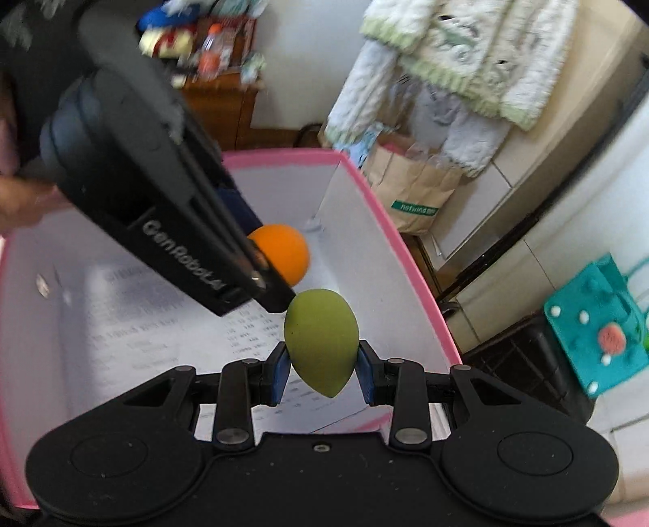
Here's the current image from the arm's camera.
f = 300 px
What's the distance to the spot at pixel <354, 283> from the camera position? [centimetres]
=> 27.1 centimetres
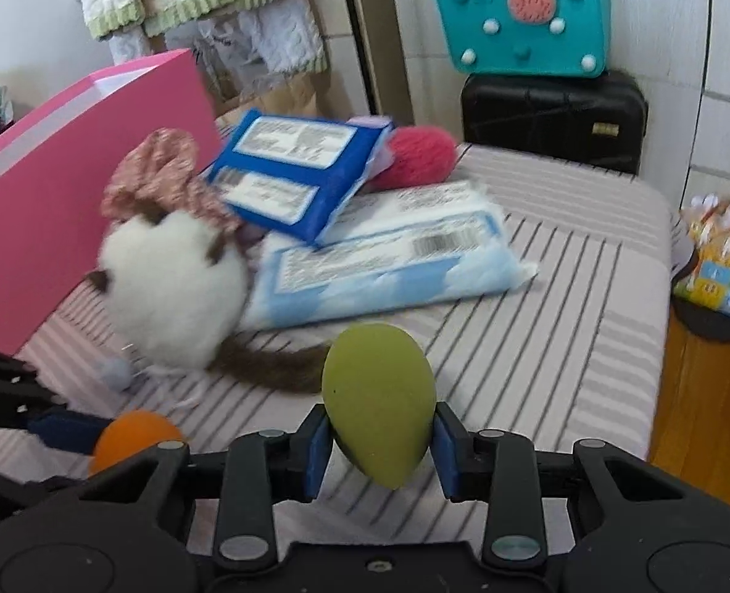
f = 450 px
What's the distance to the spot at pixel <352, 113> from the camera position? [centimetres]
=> 134.4 centimetres
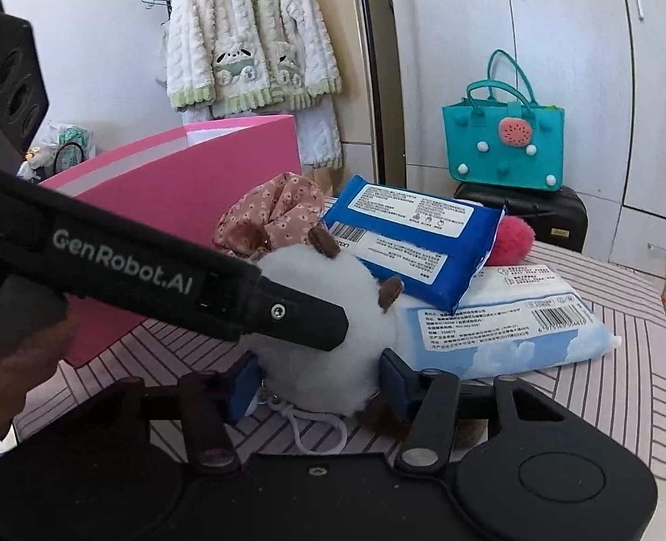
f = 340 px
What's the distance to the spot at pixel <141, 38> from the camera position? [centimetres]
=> 107.9 centimetres
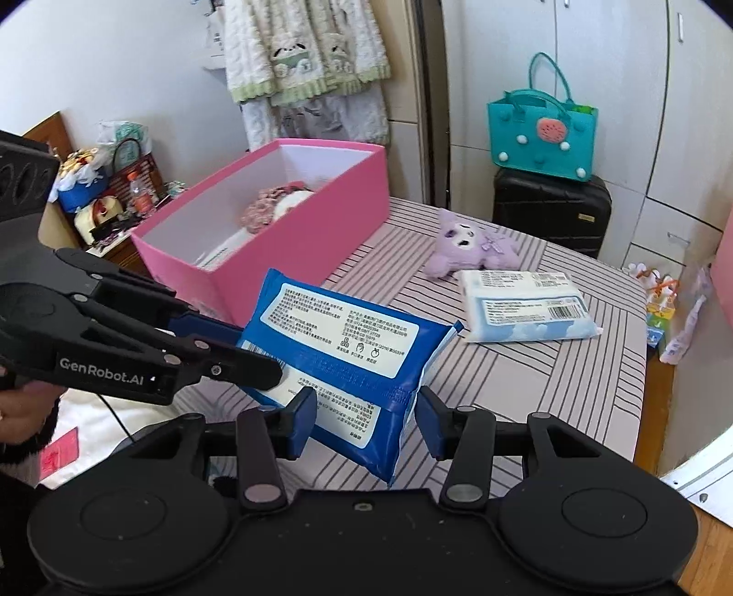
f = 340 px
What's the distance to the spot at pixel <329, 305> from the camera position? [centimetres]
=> 17.5 centimetres
